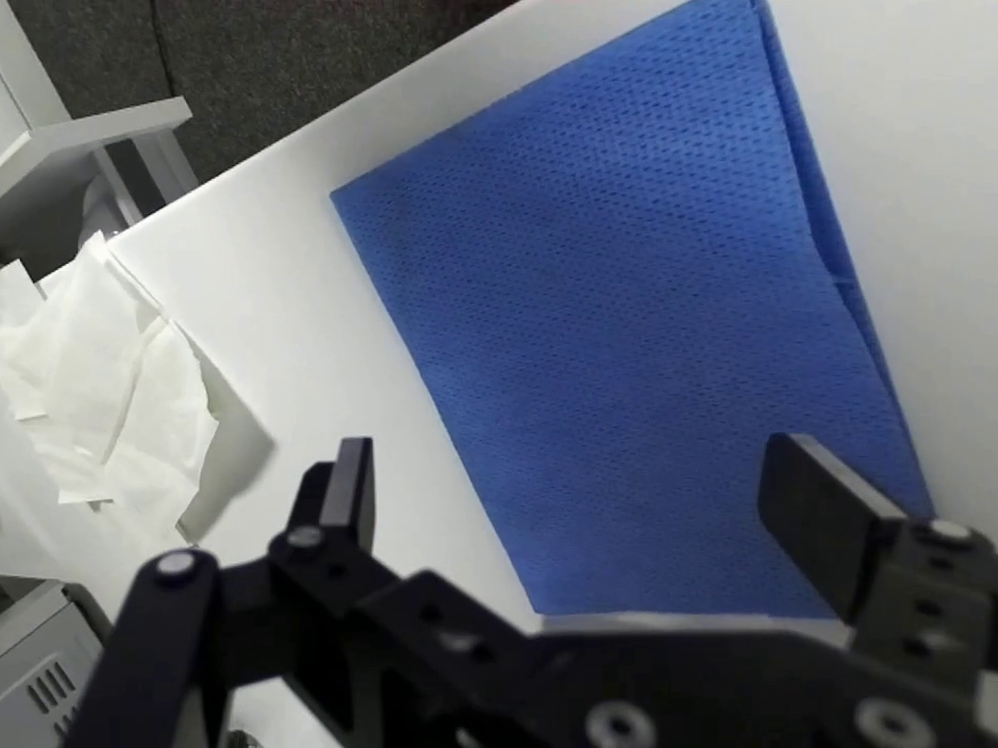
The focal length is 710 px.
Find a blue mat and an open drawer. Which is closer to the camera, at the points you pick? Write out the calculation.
Blue mat: at (603, 312), depth: about 29.2 cm
Open drawer: at (20, 193), depth: about 66.4 cm
Depths: 29.2 < 66.4
Closer: blue mat
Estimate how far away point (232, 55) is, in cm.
148.2
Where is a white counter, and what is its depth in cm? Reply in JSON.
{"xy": [260, 282], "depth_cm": 39.7}
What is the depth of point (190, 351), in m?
0.45
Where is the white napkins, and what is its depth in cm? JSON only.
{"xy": [103, 385], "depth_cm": 51.8}
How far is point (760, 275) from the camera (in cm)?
24.6
